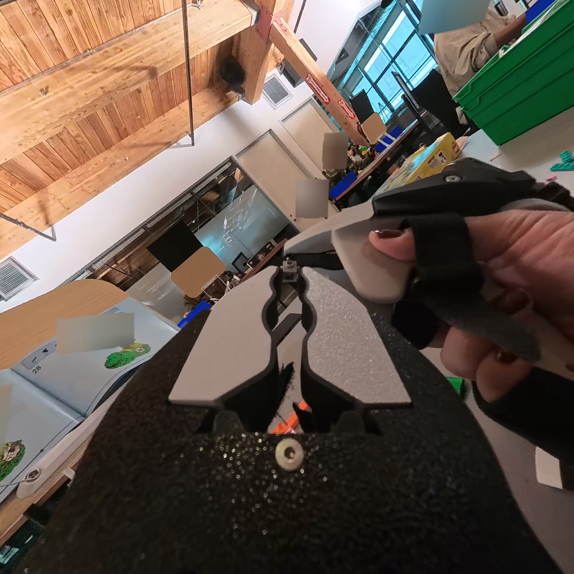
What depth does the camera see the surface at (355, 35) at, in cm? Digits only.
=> 416.1
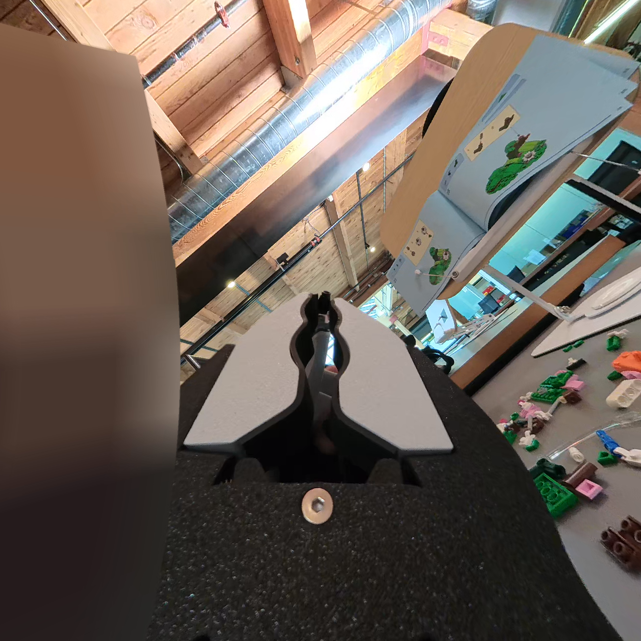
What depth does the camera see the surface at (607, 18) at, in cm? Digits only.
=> 311.5
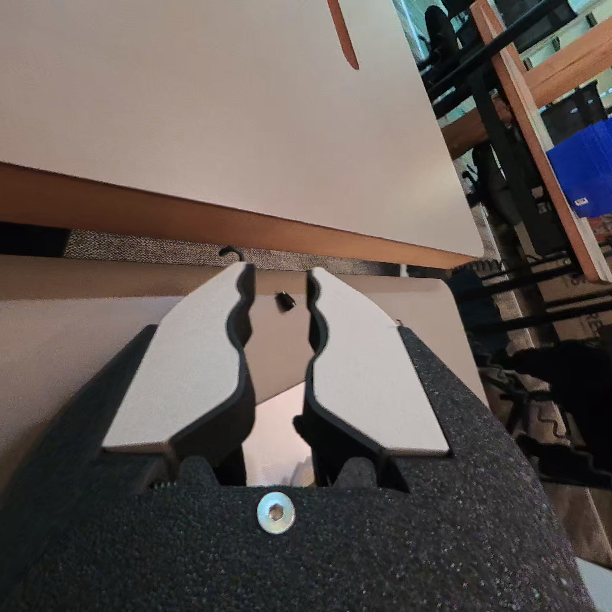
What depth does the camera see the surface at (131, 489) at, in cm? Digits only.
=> 5.4
